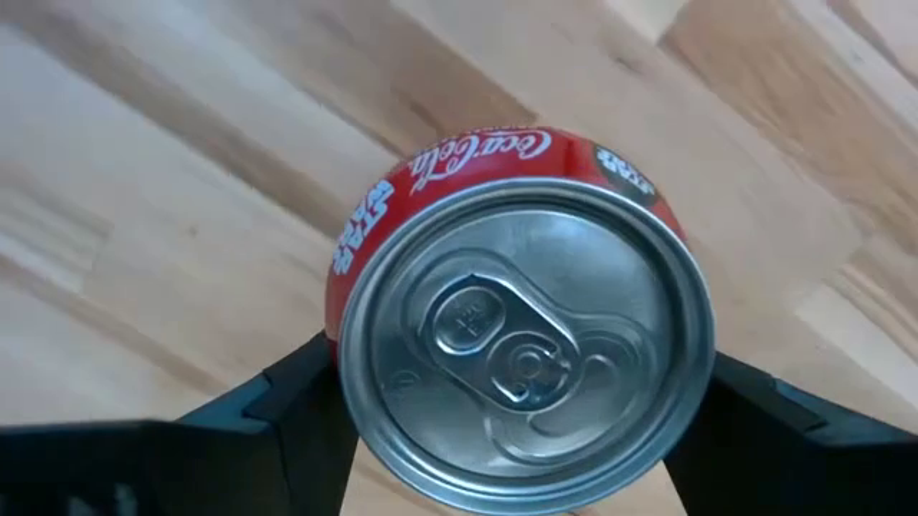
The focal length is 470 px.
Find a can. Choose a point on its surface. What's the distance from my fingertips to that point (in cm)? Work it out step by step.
Where the fingertips would meet: at (510, 338), depth ≈ 10.9 cm
Can: at (521, 317), depth ≈ 7.4 cm
Ahead = object depth - fingertip depth = 7.4 - 10.9 = -3.5 cm
Right of the fingertips ≈ -0.2 cm
Down from the fingertips ≈ -0.9 cm
Straight-line distance = sqrt(ahead^2 + right^2 + down^2) = sqrt((-3.5)^2 + (-0.2)^2 + (-0.9)^2) = 3.6 cm
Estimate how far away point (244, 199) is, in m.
0.184
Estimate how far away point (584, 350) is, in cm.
7.6
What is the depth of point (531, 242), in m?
0.072
